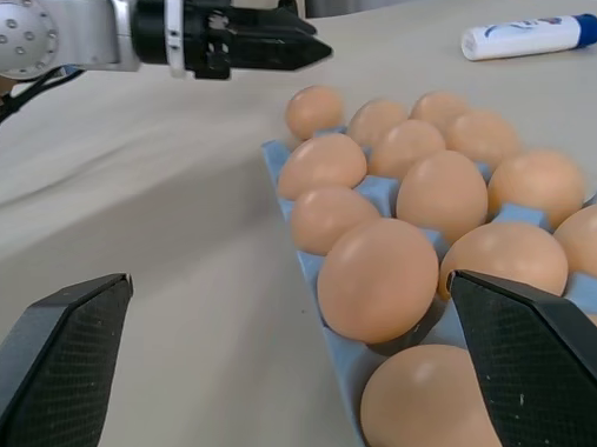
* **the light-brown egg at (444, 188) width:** 4 cm
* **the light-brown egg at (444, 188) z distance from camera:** 21 cm
